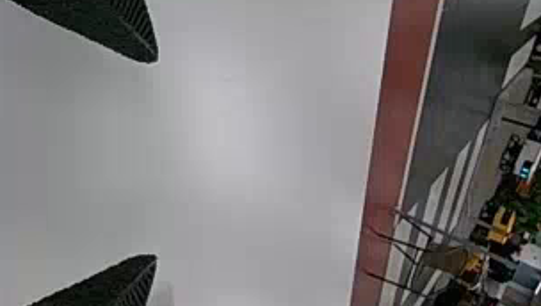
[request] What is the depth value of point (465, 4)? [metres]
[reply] ~3.321 m
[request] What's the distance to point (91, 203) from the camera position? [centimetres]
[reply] ~27.5 cm
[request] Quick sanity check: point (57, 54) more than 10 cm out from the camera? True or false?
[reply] true
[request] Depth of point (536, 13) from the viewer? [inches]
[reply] ~239.6 in
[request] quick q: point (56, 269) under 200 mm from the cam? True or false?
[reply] false
